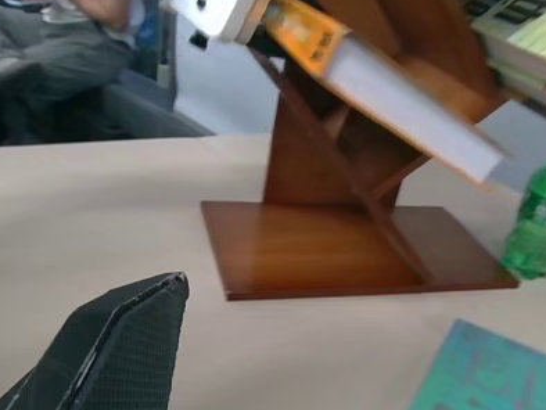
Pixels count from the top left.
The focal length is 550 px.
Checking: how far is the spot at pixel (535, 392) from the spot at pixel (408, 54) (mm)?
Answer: 334mm
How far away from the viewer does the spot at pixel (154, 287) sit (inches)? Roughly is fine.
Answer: 4in
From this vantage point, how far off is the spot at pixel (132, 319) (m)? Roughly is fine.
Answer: 0.08m
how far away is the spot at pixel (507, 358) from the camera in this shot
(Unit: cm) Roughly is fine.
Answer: 38cm
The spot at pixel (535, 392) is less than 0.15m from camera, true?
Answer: nope
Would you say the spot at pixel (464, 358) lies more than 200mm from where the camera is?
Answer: yep
